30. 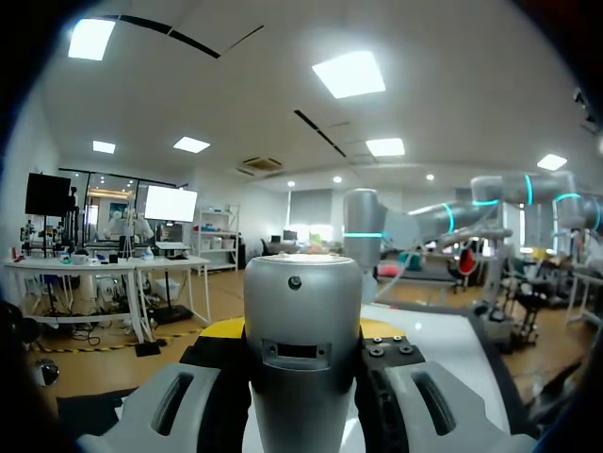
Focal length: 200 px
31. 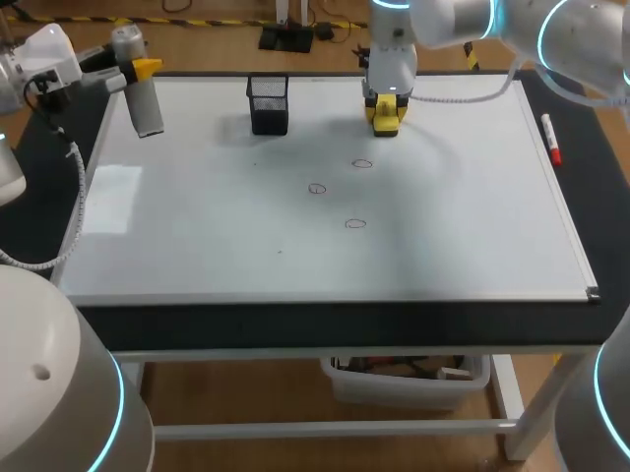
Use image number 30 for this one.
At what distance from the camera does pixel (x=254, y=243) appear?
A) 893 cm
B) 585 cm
B

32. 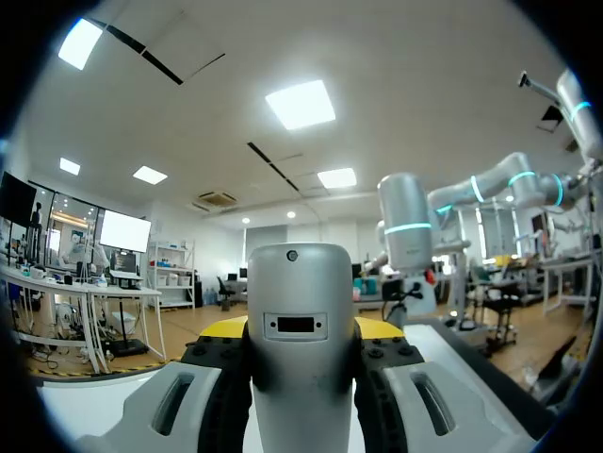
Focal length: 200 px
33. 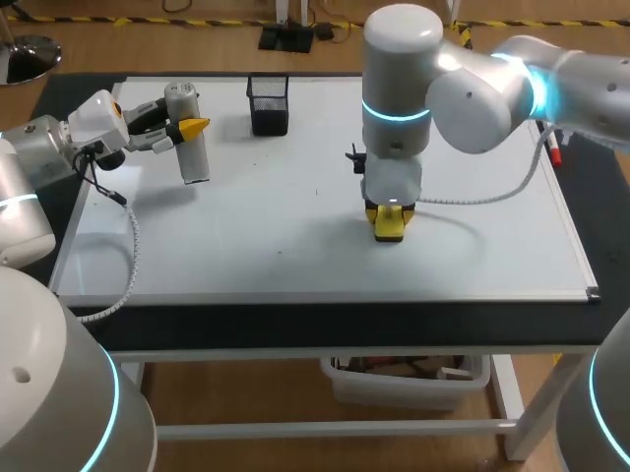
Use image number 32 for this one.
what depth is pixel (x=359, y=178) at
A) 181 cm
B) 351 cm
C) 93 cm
B

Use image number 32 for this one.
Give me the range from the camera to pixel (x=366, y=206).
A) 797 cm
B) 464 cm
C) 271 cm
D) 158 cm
B

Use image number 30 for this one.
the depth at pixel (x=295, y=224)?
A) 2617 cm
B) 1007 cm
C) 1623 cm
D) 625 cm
D

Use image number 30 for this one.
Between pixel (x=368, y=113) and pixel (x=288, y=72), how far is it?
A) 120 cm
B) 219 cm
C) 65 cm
A

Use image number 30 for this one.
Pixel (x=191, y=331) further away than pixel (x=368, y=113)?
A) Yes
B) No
B

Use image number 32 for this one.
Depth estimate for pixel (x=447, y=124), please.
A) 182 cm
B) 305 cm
A

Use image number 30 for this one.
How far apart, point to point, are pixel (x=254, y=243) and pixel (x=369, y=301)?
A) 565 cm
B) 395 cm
A

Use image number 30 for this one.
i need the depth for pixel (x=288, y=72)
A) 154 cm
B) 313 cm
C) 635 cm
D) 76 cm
A

